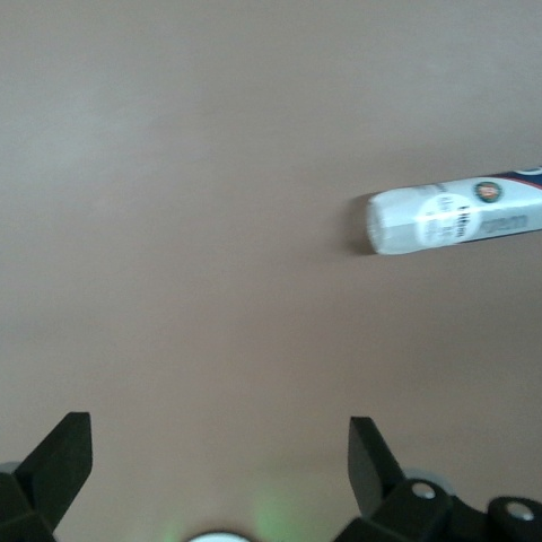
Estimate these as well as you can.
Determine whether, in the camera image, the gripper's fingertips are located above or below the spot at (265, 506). In the camera image, the gripper's fingertips are above the spot at (265, 506).
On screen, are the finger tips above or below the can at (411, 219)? The finger tips appear below the can at (411, 219) in the picture.
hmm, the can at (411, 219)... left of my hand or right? Right, I think.
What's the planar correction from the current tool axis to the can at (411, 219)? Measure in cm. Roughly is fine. You'd move 19 cm to the right and 10 cm up.
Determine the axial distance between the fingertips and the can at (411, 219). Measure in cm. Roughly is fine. Close to 32 cm.
